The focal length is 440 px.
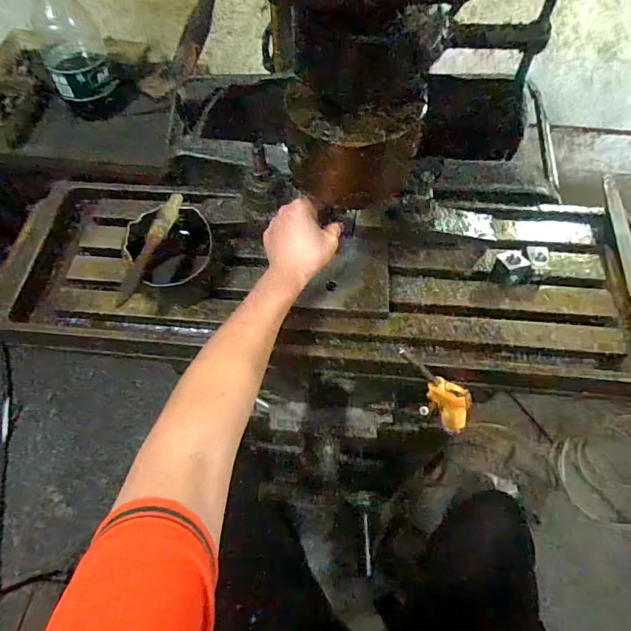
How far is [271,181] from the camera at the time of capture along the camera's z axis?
48.4 centimetres

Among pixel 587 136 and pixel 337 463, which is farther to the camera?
pixel 587 136

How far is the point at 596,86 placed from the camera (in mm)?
1533

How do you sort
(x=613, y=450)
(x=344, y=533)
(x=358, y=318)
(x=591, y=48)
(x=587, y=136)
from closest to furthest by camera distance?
(x=358, y=318) → (x=344, y=533) → (x=613, y=450) → (x=591, y=48) → (x=587, y=136)

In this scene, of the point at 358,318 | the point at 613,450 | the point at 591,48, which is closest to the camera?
the point at 358,318

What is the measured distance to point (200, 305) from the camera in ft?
1.698

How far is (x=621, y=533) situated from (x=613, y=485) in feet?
0.392

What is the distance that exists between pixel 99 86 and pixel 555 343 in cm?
141.7

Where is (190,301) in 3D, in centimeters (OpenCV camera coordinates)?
(-15.2, -1.6, 51.8)

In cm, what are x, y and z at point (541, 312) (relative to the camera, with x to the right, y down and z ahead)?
(25.2, -0.2, 51.3)

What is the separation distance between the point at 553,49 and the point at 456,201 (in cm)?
129.8

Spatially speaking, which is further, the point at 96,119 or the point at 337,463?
the point at 96,119

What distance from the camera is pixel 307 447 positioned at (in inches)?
24.83

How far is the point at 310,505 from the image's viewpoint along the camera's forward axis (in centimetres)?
61.8

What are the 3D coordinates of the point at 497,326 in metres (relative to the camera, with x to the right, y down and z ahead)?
(0.199, 0.013, 0.501)

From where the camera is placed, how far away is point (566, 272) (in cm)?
55.5

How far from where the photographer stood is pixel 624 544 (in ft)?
3.996

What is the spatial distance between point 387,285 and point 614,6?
1.424m

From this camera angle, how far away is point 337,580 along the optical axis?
0.598 m

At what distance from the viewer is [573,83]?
1.529 metres

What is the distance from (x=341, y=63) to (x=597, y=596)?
54.99 inches

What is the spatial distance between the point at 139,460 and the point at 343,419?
0.374 metres

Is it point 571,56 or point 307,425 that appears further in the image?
point 571,56
